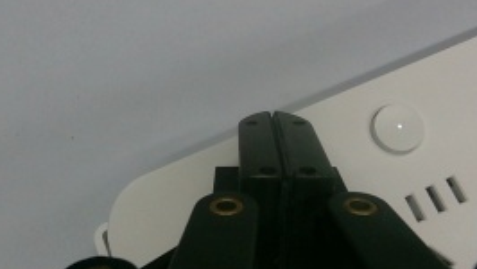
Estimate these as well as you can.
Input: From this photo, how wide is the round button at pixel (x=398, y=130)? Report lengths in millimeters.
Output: 15 millimeters.
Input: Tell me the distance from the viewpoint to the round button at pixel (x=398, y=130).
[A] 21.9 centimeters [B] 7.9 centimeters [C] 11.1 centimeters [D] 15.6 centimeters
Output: C
